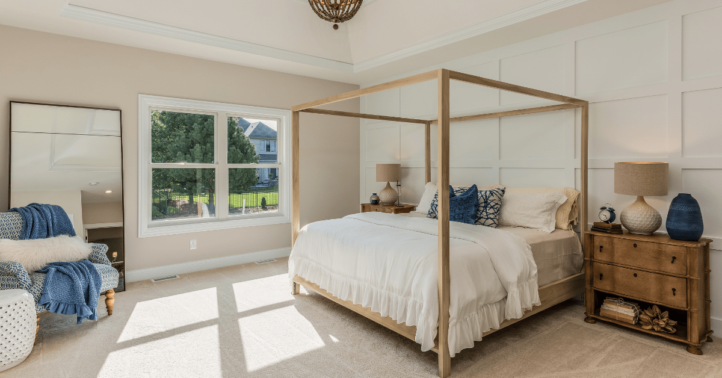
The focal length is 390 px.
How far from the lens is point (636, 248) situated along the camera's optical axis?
8.89 feet

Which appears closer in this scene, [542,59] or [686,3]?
[686,3]

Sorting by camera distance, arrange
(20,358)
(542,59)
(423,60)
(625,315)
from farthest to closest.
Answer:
(423,60) → (542,59) → (625,315) → (20,358)

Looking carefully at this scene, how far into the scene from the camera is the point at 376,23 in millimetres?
4289

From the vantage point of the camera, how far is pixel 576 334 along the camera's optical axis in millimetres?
2760

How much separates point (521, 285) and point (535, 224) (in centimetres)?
85

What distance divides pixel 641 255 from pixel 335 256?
2.18 metres

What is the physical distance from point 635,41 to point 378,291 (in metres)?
2.83

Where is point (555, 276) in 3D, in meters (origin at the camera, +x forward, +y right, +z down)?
(2.98, 1.50, 0.68)

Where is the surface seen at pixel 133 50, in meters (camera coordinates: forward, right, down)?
(3.95, -2.32, -1.42)

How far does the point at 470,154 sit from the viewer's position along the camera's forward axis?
4.32 metres

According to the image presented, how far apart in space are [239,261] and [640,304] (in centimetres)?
405

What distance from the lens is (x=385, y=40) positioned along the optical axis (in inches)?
172

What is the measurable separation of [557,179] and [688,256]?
1.25 m

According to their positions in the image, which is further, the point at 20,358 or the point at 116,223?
the point at 116,223

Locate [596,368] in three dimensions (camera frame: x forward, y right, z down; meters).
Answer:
(2.29, 1.40, 1.07)

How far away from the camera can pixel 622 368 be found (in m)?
2.30

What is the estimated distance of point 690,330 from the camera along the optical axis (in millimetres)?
2488

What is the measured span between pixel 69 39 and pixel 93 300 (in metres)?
2.48

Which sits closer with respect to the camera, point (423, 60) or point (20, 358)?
point (20, 358)

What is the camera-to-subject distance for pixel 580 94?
3404 millimetres

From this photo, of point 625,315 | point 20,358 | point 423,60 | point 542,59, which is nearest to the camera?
point 20,358

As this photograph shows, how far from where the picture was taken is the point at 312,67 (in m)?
4.72
